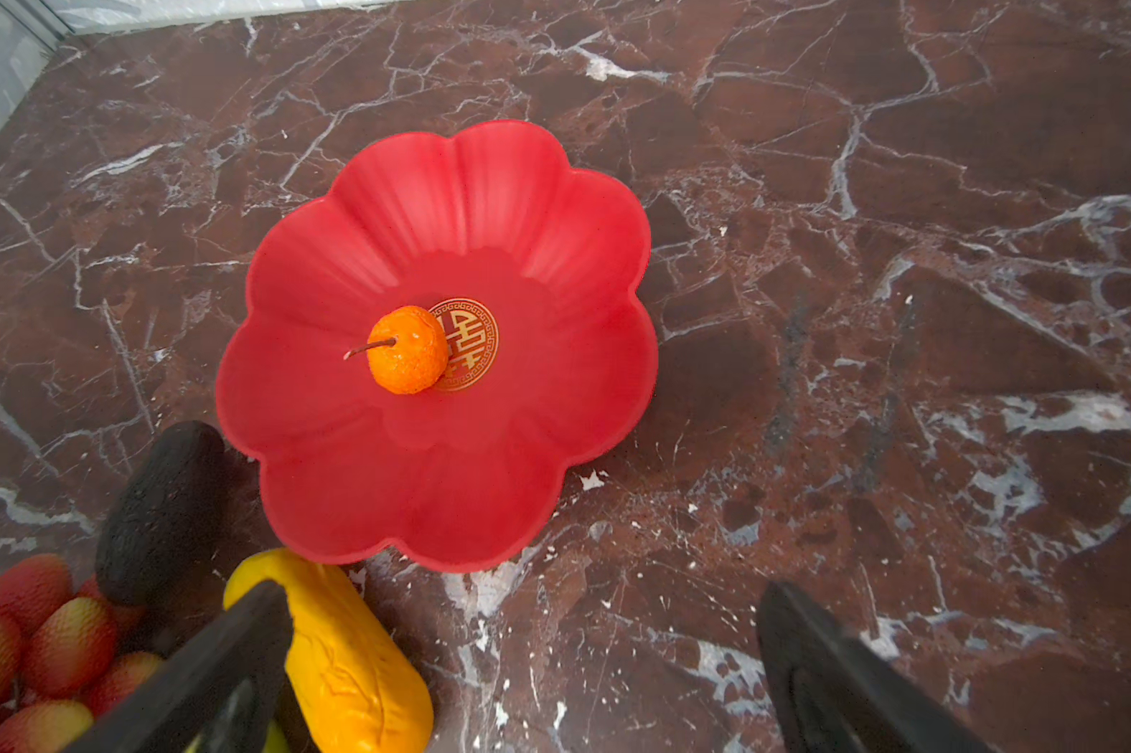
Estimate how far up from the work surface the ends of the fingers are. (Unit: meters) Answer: The drop is 0.171 m.
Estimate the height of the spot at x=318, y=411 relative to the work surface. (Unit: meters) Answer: It's 0.019 m up.
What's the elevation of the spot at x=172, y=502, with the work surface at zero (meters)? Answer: It's 0.041 m up.
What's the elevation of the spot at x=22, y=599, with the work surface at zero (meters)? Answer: Its height is 0.059 m.
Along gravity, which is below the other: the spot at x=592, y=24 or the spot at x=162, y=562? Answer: It's the spot at x=592, y=24.
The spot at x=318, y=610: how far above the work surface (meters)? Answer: It's 0.038 m up.
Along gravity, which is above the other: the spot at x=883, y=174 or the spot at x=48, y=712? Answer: It's the spot at x=48, y=712.
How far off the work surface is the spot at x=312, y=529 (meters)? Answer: Its height is 0.046 m.
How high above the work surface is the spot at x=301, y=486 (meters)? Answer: Its height is 0.039 m.
